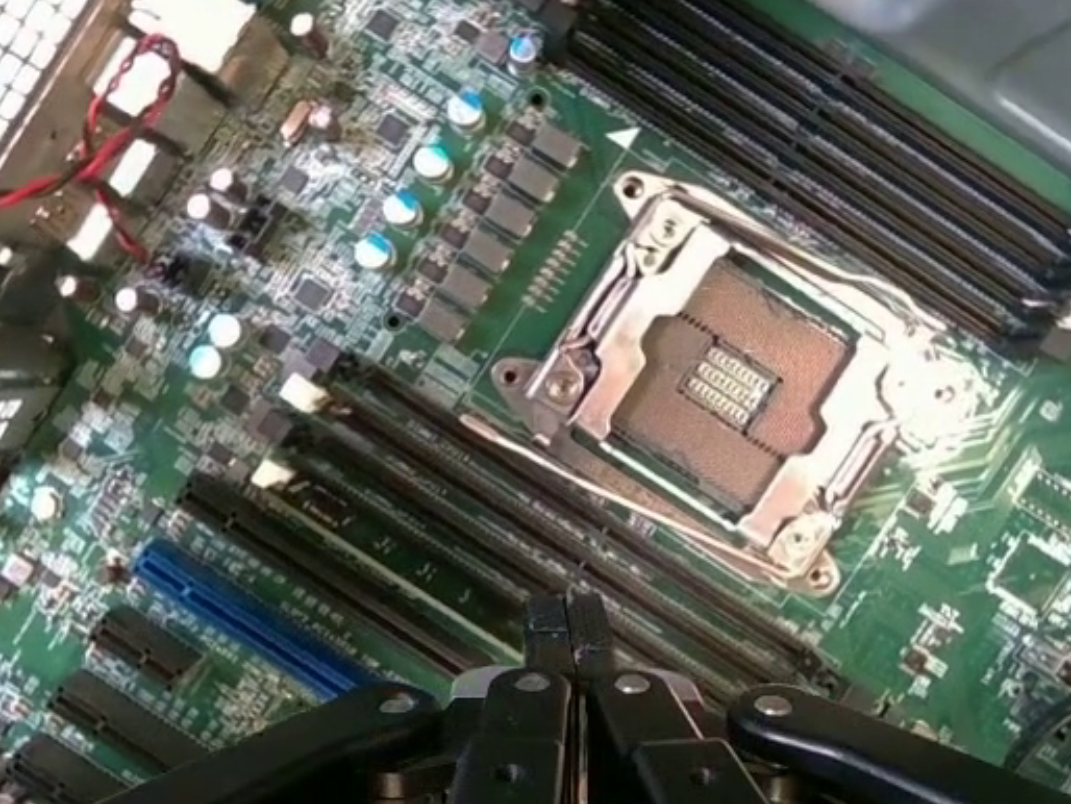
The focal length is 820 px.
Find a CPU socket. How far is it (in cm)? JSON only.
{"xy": [728, 380], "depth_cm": 20.5}
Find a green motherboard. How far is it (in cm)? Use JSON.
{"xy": [1001, 561], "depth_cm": 20.5}
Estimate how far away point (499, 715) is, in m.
0.101
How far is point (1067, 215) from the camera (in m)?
0.199
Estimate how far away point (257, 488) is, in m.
0.208
